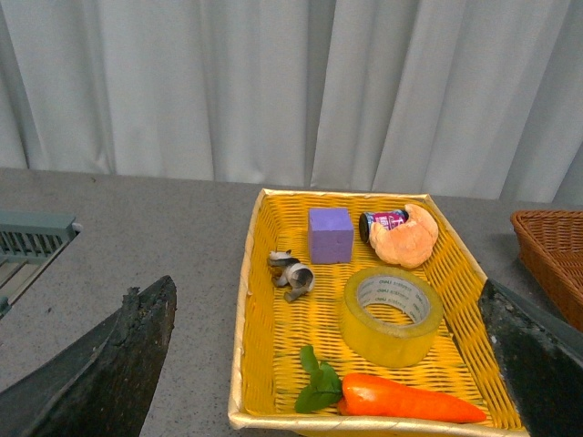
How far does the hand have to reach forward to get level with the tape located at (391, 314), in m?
roughly 0.259 m
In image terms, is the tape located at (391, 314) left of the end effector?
no
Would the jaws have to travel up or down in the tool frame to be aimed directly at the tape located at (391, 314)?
down
